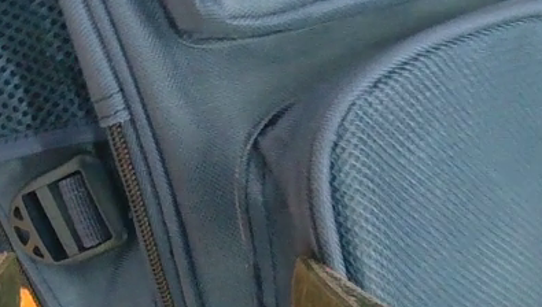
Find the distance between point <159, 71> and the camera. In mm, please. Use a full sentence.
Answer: In this image, the depth of point <159, 71> is roughly 156 mm.
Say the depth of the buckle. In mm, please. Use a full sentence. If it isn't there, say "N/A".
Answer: The depth at the buckle is 165 mm.
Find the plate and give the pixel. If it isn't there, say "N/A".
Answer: N/A
